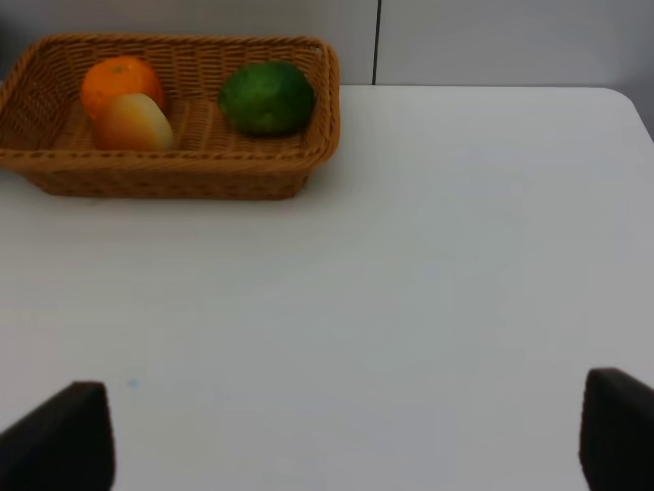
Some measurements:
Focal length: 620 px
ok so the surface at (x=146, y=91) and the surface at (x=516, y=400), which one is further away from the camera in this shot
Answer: The surface at (x=146, y=91)
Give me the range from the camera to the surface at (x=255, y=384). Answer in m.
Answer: About 0.423 metres
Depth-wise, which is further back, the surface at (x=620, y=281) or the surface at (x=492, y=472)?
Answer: The surface at (x=620, y=281)
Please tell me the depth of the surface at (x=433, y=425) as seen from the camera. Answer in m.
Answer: About 0.405 metres
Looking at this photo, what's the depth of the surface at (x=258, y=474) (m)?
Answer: About 0.382 metres
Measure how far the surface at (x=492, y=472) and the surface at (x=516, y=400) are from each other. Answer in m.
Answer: About 0.055 metres
